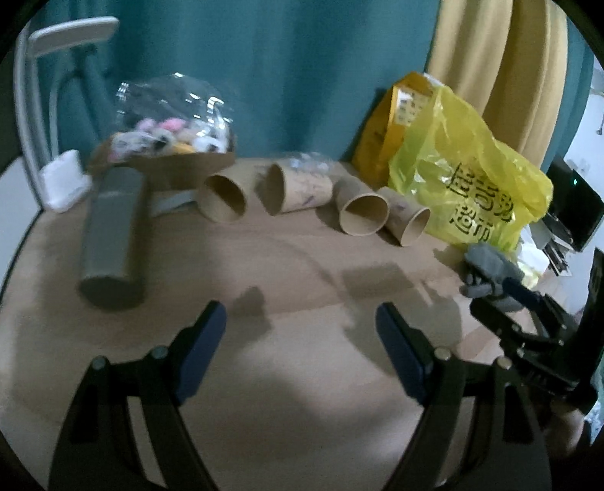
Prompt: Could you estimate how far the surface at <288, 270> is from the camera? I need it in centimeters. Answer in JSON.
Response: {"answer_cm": 26.8}

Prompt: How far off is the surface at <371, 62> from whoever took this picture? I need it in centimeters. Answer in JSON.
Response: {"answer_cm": 33.4}

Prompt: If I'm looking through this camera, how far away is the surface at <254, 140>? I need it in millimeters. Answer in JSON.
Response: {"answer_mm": 449}

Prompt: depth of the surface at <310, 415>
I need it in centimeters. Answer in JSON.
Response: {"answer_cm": 16.0}

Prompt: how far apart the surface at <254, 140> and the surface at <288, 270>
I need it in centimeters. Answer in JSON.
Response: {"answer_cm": 31.8}

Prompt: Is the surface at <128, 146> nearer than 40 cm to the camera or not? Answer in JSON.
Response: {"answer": true}

